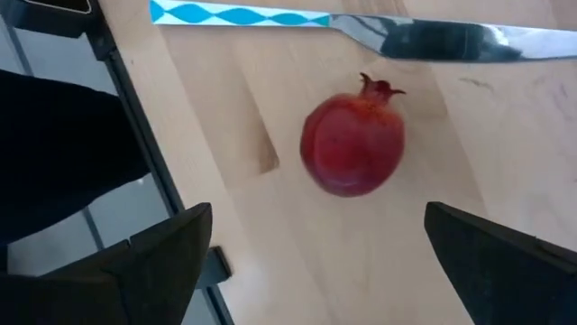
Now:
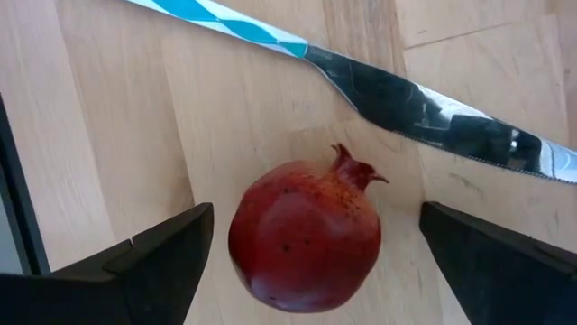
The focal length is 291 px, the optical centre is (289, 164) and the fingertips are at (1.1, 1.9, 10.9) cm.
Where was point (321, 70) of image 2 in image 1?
[342, 30]
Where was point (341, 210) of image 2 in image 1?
[372, 112]
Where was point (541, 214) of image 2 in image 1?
[548, 91]
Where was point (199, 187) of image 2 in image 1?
[276, 137]
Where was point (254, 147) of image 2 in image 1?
[308, 98]
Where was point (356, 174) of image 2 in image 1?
[378, 91]
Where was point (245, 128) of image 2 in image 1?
[299, 87]
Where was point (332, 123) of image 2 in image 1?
[360, 66]
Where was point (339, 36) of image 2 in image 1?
[352, 2]
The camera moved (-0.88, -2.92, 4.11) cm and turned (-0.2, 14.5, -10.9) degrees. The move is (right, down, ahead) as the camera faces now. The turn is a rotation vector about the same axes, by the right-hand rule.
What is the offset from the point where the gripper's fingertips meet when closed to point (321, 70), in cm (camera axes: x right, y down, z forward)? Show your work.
In image 1: (342, 30)
Lens distortion: small
Without the rotation = (342, 30) rotated by (0.2, -14.5, 10.9) degrees = (292, 37)
Shift in y = 37 − 70 = -33 px
Pixels from centre = 37 − 164 = -127 px
Depth = (focal length × move down − pixels from centre × move ahead) ÷ shift = (291 × (-2.92) − (-127) × 4.11) ÷ (-33) = (-849.72 − (-521.97)) ÷ (-33) = -327.75 ÷ (-33) = 9.9 cm
Right of the camera = (x − centre x) × depth ÷ focal length = (321 − 289) × 9.9 ÷ 291 = 1.1 cm
Down from the camera = (y − centre y) × depth ÷ focal length = (70 − 164) × 9.9 ÷ 291 = -3.2 cm
From the fingertips = (right, down, depth) − fingertips = (1.1, -3.2, 9.9) − (1.1, 1.9, 10.9) = (0.0, -5.1, -1.0) cm
Would the fingertips close on that exact spot? no
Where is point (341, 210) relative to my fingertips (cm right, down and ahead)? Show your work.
In image 1: (372, 112)
Lens distortion: small
Without the rotation = (372, 112) rotated by (0.2, -14.5, 10.9) degrees = (305, 122)
Shift in y = 122 − 210 = -88 px
Pixels from centre = 122 − 164 = -42 px
Depth = (focal length × move down − pixels from centre × move ahead) ÷ shift = (291 × (-2.92) − (-42) × 4.11) ÷ (-88) = (-849.72 − (-172.62)) ÷ (-88) = -677.1 ÷ (-88) = 7.7 cm
Right of the camera = (x − centre x) × depth ÷ focal length = (341 − 289) × 7.7 ÷ 291 = 1.4 cm
Down from the camera = (y − centre y) × depth ÷ focal length = (210 − 164) × 7.7 ÷ 291 = 1.2 cm
From the fingertips = (right, down, depth) − fingertips = (1.4, 1.2, 7.7) − (1.1, 1.9, 10.9) = (0.3, -0.7, -3.2) cm
Would the fingertips close on that exact spot? maybe
